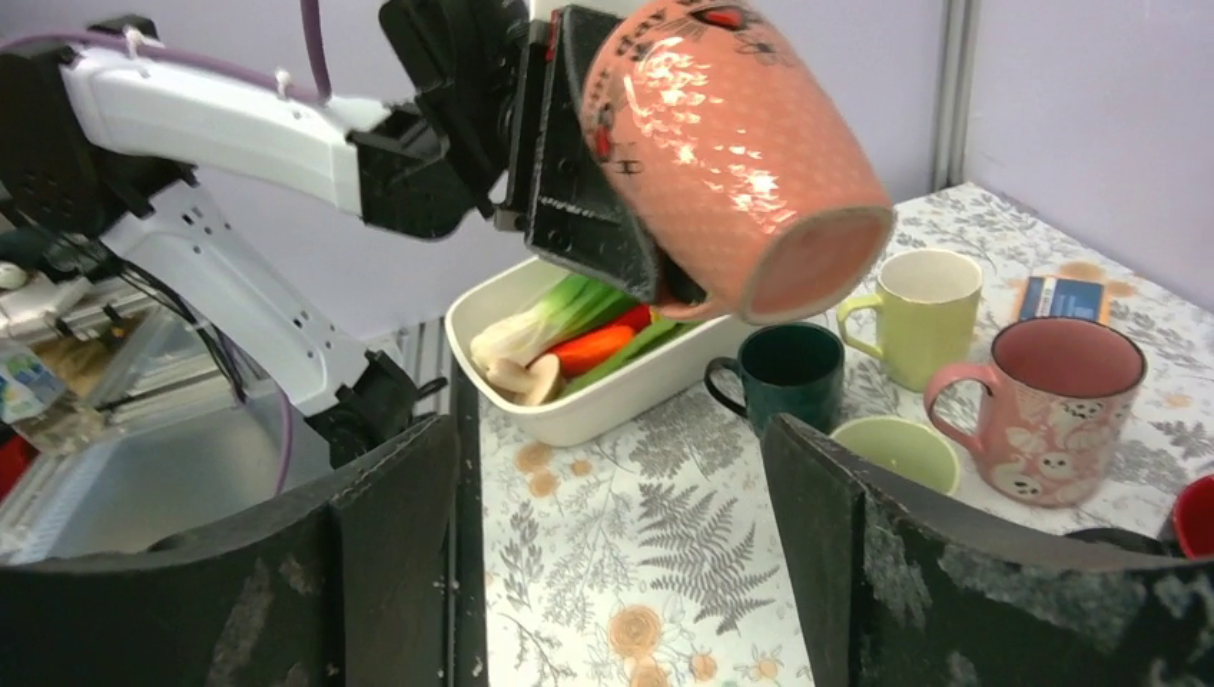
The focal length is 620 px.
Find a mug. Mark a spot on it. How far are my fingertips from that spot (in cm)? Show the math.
Where the fingertips would meet: at (609, 426), depth ≈ 14.9 cm
Mug: at (1064, 372), depth ≈ 44.6 cm
Forward = object depth − fingertip depth = 44.6 − 14.9 = 29.7 cm
Right of the fingertips ≈ 32.9 cm
Down from the fingertips ≈ -0.2 cm
Total distance = √(forward² + right² + down²) = √(29.7² + 32.9² + (-0.2)²) = 44.3 cm
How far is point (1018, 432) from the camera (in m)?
0.43
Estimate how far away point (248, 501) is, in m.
0.66
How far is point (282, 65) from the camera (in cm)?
65.8
